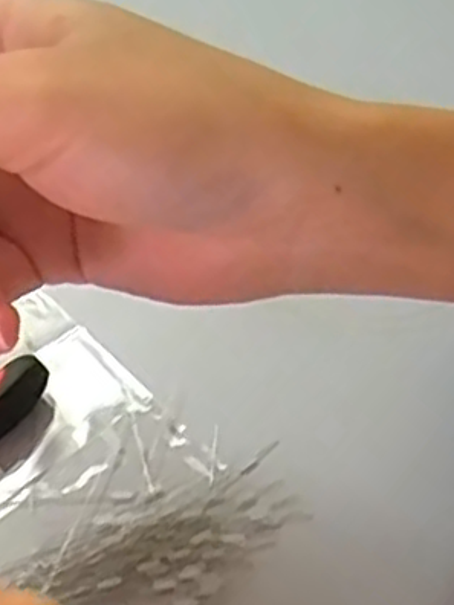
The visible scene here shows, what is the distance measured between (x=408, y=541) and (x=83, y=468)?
0.278 ft

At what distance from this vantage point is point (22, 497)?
0.225 meters

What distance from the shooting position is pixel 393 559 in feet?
0.727

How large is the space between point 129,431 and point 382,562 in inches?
2.91

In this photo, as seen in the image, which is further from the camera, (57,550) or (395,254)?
(57,550)

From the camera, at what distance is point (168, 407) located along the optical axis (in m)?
0.246

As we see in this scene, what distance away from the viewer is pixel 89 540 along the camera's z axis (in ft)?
0.716

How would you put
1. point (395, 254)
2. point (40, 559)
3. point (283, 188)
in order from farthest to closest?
1. point (40, 559)
2. point (395, 254)
3. point (283, 188)

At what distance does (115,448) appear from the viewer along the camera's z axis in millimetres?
237

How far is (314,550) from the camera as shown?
0.727 ft

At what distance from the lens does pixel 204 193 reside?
0.515 ft

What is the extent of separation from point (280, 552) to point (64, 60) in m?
0.133

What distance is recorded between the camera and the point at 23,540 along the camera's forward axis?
21.9cm

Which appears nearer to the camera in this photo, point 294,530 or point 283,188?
point 283,188

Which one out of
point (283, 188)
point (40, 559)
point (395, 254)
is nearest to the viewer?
point (283, 188)

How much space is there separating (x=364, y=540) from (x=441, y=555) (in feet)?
0.064

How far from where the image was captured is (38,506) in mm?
225

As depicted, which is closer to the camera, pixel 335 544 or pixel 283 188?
pixel 283 188

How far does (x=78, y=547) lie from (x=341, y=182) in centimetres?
11.1

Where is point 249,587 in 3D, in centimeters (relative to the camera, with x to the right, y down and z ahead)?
(0.6, 6.6, 21.4)

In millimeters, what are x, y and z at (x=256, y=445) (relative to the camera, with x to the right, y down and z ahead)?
(9, 38, 240)

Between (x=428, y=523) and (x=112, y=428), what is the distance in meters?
0.087

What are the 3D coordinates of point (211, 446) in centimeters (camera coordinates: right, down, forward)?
(-0.3, 3.8, 23.9)
